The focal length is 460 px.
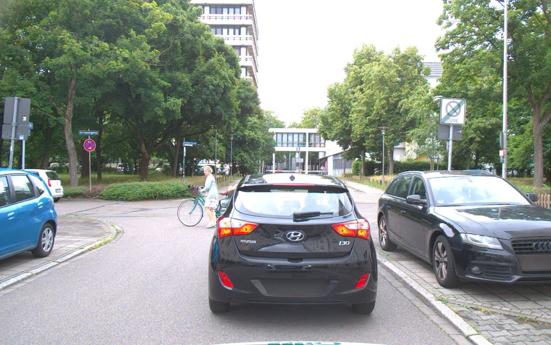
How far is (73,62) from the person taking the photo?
21455 mm

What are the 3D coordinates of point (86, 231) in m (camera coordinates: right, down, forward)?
(-4.96, 1.51, 11.90)

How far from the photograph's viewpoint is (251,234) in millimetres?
4497

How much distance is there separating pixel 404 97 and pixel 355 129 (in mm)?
6103

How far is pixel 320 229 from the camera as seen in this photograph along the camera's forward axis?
4404 millimetres

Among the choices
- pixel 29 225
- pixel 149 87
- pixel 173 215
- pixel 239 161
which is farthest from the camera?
pixel 239 161

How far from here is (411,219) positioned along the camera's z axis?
23.6 feet

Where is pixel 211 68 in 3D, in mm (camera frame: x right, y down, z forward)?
(-4232, -5957, 28607)

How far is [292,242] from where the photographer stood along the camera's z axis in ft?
14.6

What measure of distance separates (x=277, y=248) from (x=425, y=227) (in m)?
3.10

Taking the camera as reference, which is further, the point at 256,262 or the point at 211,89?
the point at 211,89

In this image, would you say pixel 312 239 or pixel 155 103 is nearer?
pixel 312 239

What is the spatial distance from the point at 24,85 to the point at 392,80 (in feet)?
96.5

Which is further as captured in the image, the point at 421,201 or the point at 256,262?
the point at 421,201

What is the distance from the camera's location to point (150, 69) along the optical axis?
84.6 ft

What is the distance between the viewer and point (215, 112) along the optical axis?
29524mm

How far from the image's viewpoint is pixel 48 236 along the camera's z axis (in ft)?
27.3

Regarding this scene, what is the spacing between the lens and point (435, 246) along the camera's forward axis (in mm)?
6359

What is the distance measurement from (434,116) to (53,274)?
97.0ft

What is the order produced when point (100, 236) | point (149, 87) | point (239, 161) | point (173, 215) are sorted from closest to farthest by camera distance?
point (100, 236)
point (173, 215)
point (149, 87)
point (239, 161)

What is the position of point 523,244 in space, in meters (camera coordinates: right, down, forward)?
(2.83, 0.83, 5.40)

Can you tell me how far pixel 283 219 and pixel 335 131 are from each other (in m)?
43.5

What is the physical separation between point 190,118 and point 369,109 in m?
20.3
